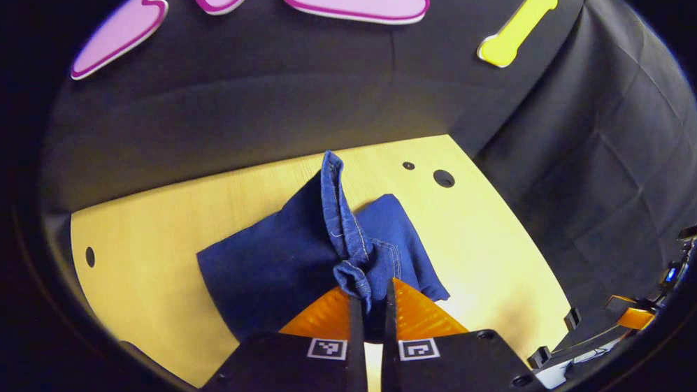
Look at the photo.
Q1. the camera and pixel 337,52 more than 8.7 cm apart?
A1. yes

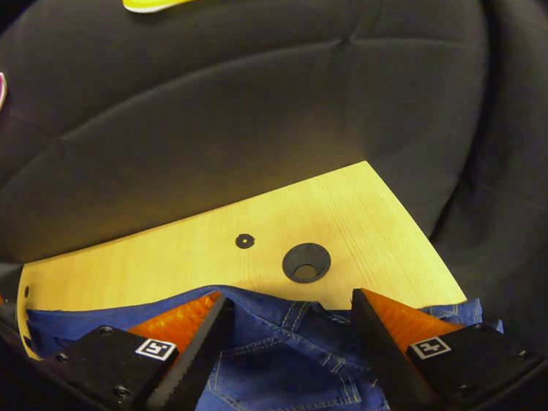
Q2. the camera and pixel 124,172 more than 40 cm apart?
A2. no

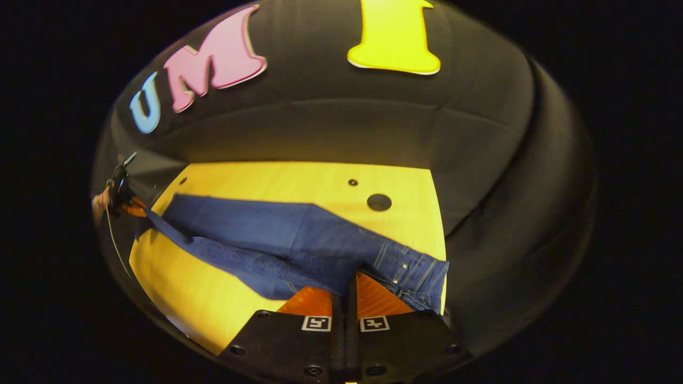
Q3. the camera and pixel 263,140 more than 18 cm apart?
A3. yes

